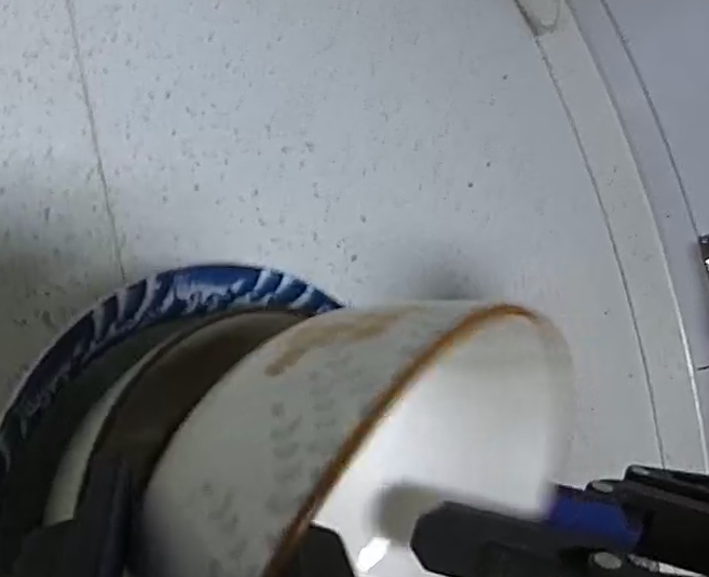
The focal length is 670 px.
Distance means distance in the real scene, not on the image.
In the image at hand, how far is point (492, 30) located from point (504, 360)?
48.3 cm

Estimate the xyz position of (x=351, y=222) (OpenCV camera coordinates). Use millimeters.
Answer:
(-1, -31, 314)

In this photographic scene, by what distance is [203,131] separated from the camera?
258mm

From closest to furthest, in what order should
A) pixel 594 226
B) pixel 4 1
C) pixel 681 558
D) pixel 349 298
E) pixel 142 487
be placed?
pixel 142 487
pixel 681 558
pixel 4 1
pixel 349 298
pixel 594 226

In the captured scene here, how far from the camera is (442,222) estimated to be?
380mm

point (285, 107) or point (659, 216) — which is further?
point (659, 216)

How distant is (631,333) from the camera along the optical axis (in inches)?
24.50

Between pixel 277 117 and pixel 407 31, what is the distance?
0.181 metres

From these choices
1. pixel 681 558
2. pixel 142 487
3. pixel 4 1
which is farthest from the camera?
pixel 4 1

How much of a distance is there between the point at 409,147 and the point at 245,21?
0.123 m

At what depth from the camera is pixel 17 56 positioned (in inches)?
7.90

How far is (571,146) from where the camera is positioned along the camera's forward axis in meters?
0.633

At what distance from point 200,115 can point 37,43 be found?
74 mm

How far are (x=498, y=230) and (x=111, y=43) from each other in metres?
0.281

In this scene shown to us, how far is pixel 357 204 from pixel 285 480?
0.243 meters

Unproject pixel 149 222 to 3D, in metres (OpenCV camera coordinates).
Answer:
(-0.072, -0.024, 0.225)

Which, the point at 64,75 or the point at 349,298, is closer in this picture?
the point at 64,75

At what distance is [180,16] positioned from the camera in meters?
0.269

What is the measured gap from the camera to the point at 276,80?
11.95 inches

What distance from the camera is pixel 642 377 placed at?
0.617 meters

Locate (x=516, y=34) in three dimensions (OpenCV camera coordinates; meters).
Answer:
(0.175, -0.252, 0.628)

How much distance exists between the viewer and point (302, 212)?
0.948 feet

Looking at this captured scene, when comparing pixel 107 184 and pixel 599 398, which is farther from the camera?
pixel 599 398
